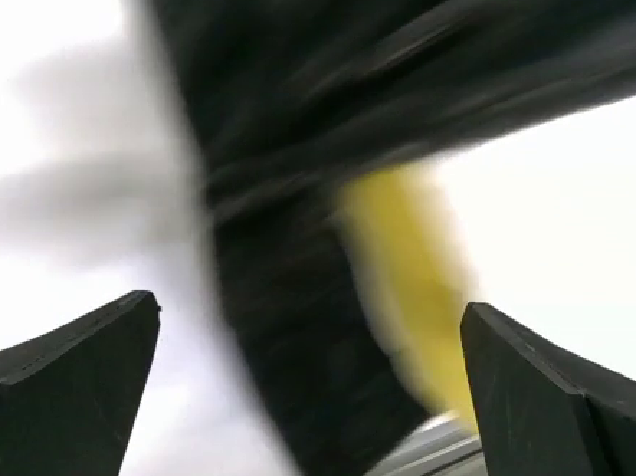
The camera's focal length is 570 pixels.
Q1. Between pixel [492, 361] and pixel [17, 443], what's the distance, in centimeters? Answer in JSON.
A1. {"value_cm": 9.0}

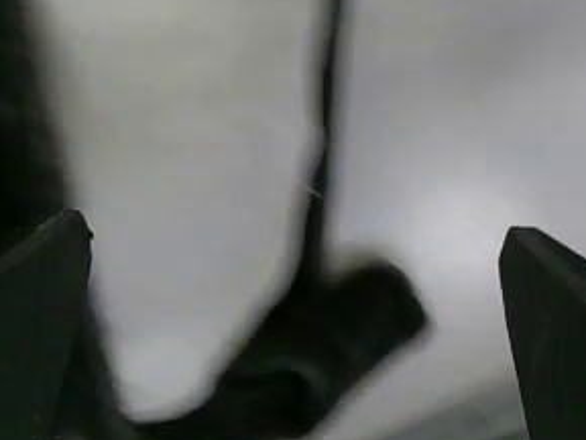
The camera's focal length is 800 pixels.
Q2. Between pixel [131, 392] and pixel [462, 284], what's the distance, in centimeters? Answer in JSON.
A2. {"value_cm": 15.6}

